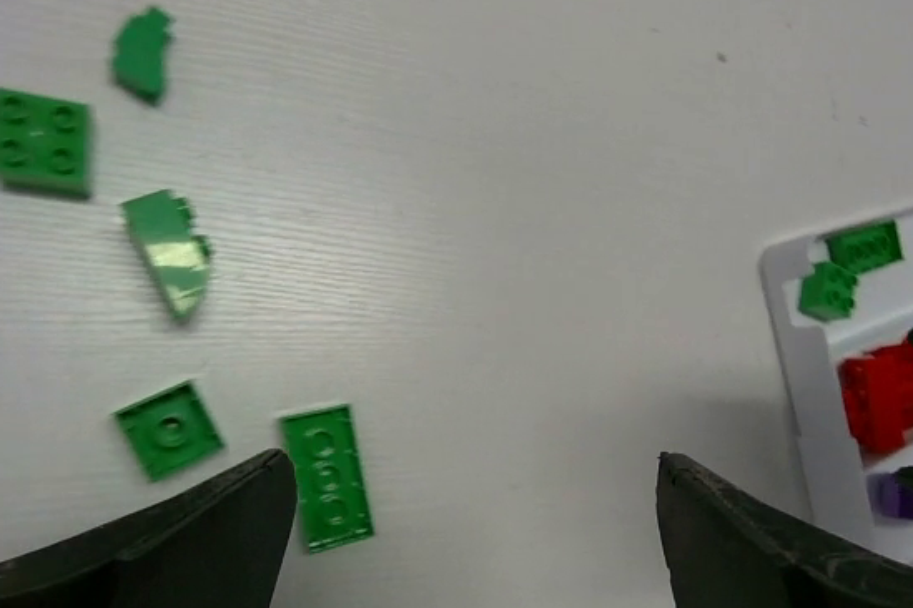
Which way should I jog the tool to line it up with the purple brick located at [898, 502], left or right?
right
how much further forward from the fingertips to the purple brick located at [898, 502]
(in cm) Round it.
about 15 centimetres
